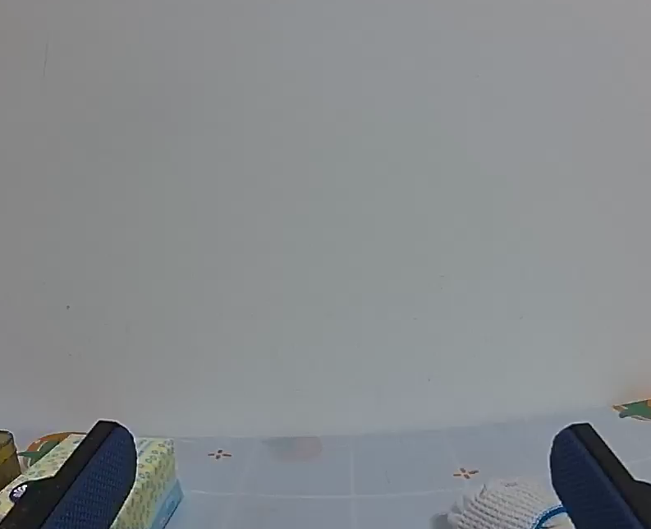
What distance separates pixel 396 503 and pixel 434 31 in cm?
41.1

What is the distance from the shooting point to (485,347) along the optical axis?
0.468 metres

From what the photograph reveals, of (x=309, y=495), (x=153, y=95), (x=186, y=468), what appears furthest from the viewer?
(x=153, y=95)

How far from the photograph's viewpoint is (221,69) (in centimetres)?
44.0

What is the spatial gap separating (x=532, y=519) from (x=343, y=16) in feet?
1.423

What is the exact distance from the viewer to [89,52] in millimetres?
437

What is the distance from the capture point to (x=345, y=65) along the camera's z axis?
1.444 ft

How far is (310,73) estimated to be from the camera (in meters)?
0.441

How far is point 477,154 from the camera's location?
1.475 feet

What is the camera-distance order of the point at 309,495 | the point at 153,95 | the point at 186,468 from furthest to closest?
the point at 153,95
the point at 186,468
the point at 309,495

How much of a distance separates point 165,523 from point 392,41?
0.444 meters

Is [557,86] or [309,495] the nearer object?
[309,495]

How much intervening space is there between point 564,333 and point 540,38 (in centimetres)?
30.0

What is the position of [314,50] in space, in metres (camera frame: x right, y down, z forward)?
(-0.012, -0.198, 0.438)

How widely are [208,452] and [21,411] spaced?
0.232 meters

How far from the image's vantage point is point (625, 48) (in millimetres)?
438

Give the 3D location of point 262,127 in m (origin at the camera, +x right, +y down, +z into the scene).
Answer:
(-0.058, -0.124, 0.446)

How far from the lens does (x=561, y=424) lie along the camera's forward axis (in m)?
0.444

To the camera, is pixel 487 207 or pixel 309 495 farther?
pixel 487 207

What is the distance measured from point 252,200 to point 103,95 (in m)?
0.186

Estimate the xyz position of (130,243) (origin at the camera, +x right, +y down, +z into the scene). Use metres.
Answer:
(-0.185, -0.021, 0.455)

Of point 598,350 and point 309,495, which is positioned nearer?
point 309,495

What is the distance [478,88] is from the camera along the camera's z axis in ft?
1.453
